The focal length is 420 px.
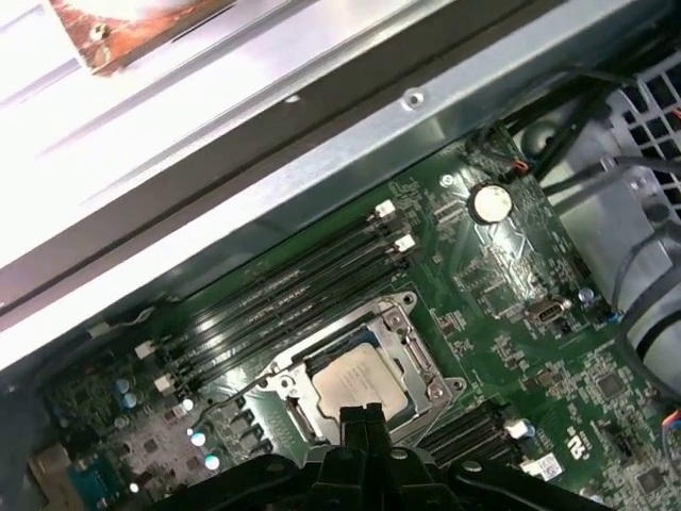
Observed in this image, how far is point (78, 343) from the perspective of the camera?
0.187 m

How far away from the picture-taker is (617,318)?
0.236 meters

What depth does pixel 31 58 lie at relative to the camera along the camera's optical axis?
0.866 feet

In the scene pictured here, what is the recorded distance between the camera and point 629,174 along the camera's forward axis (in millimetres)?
246

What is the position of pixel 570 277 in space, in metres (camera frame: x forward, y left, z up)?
(0.236, -0.131, -0.010)

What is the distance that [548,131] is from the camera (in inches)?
9.81

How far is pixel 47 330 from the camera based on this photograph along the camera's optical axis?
0.089 m

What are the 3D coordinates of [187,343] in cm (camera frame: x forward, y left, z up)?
(23.5, 8.4, -4.7)

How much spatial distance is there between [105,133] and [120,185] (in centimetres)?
3.4

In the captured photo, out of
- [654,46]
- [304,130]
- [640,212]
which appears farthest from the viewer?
[640,212]

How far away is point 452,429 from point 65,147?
0.289 meters

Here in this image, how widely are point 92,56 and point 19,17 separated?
0.058 m

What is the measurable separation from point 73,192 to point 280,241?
0.466 feet

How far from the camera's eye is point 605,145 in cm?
25.2

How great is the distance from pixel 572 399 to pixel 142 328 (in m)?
0.246

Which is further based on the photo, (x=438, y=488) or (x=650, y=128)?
(x=650, y=128)

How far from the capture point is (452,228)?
23.6 cm

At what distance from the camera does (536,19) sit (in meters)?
0.086

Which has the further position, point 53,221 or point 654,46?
point 53,221

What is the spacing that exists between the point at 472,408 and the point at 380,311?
76 millimetres

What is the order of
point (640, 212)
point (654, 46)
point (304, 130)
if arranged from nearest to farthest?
point (304, 130)
point (654, 46)
point (640, 212)

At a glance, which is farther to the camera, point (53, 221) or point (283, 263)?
point (53, 221)

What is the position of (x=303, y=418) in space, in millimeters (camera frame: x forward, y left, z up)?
(232, 19, -87)
